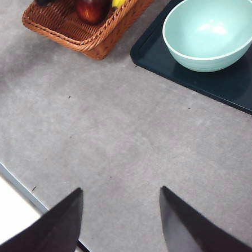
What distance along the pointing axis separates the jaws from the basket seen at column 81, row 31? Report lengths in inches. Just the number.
16.3
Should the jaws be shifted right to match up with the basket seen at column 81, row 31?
No
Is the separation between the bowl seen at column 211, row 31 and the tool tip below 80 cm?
Yes
